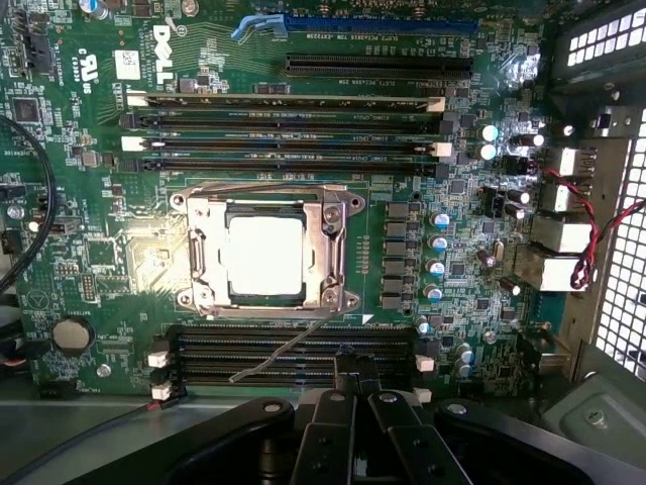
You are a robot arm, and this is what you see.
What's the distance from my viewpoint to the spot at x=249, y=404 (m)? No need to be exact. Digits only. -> 0.10
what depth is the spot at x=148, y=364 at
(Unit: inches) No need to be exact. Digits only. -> 9
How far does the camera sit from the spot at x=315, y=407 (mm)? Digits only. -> 107
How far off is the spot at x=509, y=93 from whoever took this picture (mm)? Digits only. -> 200
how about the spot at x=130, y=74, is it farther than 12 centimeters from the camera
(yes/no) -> yes
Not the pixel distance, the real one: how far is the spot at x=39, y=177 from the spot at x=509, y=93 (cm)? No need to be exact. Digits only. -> 25
